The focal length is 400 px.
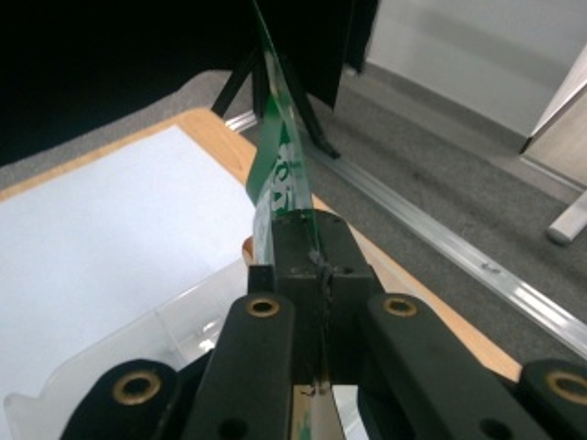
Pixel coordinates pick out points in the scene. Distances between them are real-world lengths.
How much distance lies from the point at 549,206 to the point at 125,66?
1.408m

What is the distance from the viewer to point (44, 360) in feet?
1.006

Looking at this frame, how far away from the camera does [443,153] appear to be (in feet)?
4.969

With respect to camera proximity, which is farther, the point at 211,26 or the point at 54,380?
the point at 211,26

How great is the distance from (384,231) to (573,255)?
560 mm

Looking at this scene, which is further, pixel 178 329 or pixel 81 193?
pixel 81 193

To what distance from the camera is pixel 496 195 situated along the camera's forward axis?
4.561 ft

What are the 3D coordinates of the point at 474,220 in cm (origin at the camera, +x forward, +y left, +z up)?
(131.8, -58.1, -0.3)

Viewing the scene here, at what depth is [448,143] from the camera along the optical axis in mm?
1551

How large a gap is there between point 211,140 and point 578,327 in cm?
111.8

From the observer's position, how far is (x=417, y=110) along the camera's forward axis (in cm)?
167.7

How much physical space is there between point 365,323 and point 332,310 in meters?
0.010

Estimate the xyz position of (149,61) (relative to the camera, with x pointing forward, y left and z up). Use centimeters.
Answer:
(115.3, 42.7, 47.0)

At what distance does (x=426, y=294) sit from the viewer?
0.384 meters

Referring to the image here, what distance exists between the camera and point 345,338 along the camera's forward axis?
3.18 inches

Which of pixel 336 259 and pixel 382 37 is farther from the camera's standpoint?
pixel 382 37

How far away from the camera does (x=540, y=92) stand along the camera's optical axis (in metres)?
1.374

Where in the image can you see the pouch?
(281, 175)
